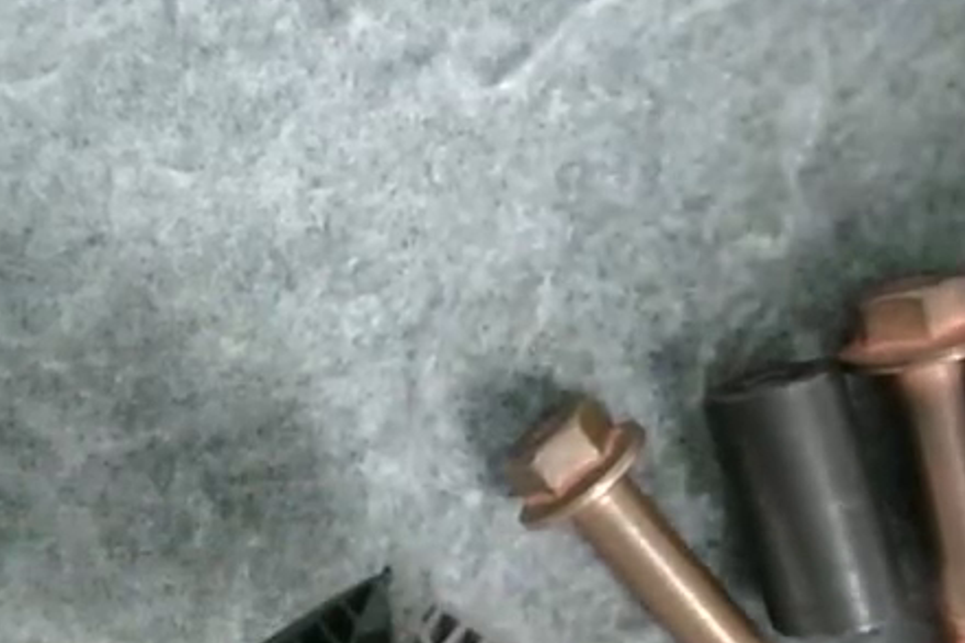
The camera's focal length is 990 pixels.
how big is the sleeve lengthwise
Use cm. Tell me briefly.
Somewhere around 3.6 cm.

